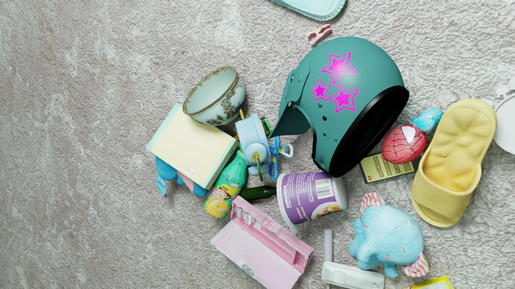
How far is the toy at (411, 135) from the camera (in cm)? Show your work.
Edges: (381, 150), (442, 114)
Actual size ≈ 12.9 cm
Size in the image = √((442 − 381)² + (150 − 114)²) = 71 px
Focal length ≈ 370 px
Depth = focal length × actual size ÷ size in the image = 370 × 12.9 ÷ 71 = 67.2 cm
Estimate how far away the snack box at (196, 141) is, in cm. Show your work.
Edges: (160, 125), (224, 166)
Actual size ≈ 19.1 cm
Size in the image = √((224 − 160)² + (166 − 125)²) = 76 px
Depth = focal length × actual size ÷ size in the image = 370 × 19.1 ÷ 76 = 93.0 cm
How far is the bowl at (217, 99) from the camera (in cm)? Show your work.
Edges: (185, 98), (244, 98)
Actual size ≈ 14.2 cm
Size in the image = 244 − 185 = 59 px
Depth = focal length × actual size ÷ size in the image = 370 × 14.2 ÷ 59 = 89.1 cm
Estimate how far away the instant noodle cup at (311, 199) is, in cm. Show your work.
Edges: (278, 203), (347, 203)
Actual size ≈ 15.0 cm
Size in the image = 347 − 278 = 69 px
Depth = focal length × actual size ÷ size in the image = 370 × 15.0 ÷ 69 = 80.4 cm
